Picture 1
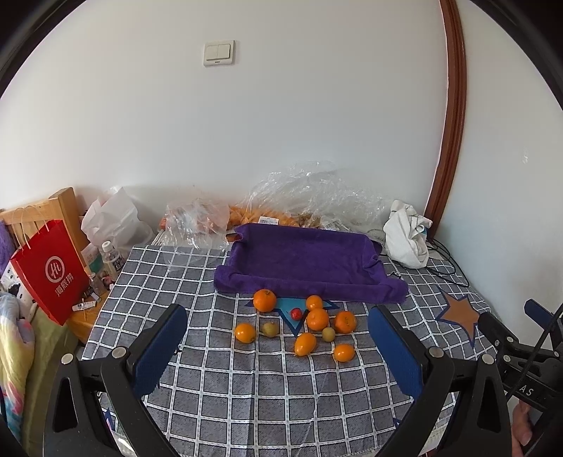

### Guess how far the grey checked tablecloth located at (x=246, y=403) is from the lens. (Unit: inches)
9.4

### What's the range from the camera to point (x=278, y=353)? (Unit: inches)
12.4

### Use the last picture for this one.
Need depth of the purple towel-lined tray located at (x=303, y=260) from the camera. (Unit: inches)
20.2

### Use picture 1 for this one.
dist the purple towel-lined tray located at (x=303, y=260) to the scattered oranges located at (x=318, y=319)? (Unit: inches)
7.5

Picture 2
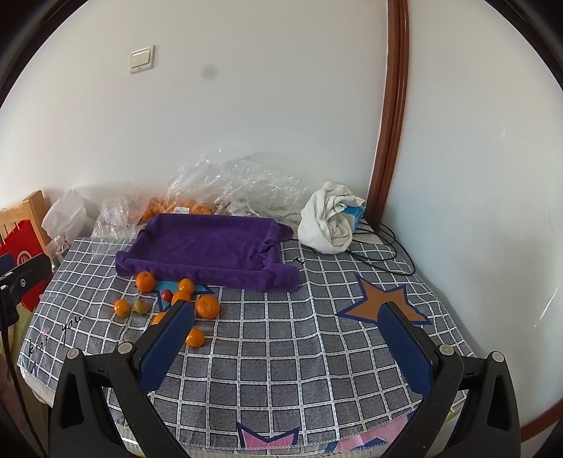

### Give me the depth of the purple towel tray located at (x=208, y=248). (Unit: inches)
19.3

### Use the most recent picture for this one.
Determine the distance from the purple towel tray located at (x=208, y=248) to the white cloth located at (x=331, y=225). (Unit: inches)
11.8

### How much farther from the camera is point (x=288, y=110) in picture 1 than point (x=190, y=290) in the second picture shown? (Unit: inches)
6.7

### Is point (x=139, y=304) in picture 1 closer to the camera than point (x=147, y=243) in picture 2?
Yes.

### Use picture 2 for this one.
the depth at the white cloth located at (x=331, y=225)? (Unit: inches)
20.2

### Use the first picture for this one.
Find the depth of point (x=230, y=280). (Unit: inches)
15.8

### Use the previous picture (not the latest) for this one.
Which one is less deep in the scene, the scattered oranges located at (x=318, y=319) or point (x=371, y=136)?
scattered oranges located at (x=318, y=319)

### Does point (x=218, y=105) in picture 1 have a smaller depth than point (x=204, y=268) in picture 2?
No.

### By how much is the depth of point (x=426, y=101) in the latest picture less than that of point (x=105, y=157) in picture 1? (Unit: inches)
5.2

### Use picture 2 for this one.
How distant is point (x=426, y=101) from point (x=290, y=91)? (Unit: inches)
15.9

